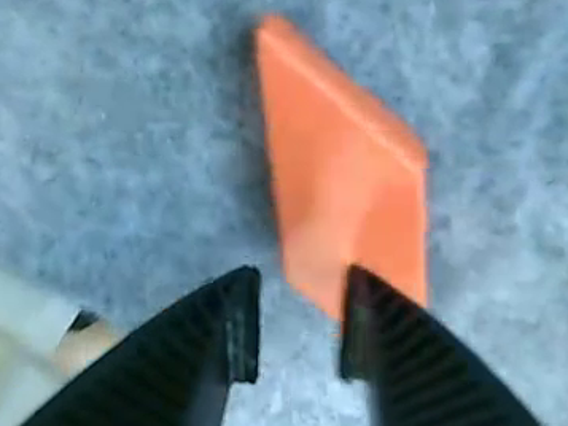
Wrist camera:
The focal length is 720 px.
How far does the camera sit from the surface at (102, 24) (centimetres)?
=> Around 11.8 centimetres.
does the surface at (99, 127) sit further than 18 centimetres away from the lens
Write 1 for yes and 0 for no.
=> 0
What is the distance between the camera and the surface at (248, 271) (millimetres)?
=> Around 125 millimetres.
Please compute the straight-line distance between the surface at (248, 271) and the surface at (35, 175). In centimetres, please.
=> Around 4.7 centimetres.
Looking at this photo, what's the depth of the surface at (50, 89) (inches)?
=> Around 5.0 inches.
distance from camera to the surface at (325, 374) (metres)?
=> Around 0.154 metres.
